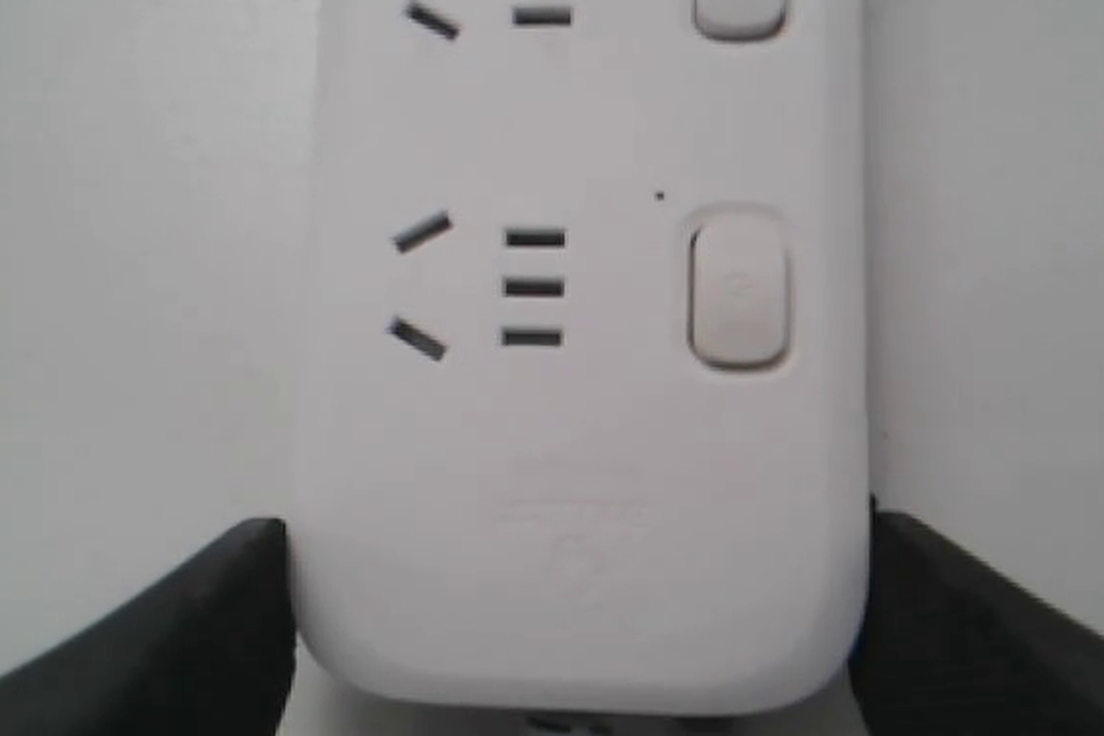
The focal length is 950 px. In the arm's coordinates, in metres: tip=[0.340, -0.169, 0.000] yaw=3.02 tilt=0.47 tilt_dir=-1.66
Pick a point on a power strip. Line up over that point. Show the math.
Power strip: at (571, 434)
Spot straight below the gripper: (579, 623)
Error right in the image ≈ -0.001 m
Error up in the image ≈ 0.023 m
Image right, in the arm's axes = (cos(yaw), sin(yaw)) = (cos(3.02), sin(3.02)) = (-0.993, 0.121)
Image up, in the arm's axes = (-sin(yaw), cos(yaw)) = (-0.121, -0.993)
Move = error right * image right + error up * image up = -0.001 * (-0.993, 0.121) + 0.023 * (-0.121, -0.993) = (-0.002, -0.023) m
New position = tip + move = (0.340, -0.169) + (-0.002, -0.023) = (0.338, -0.192) m
Distance to move = sqrt((-0.002)^2 + (-0.023)^2) = 0.023 m
Already lined up (within 0.02 m)? 0.023 >= 0.02, so no
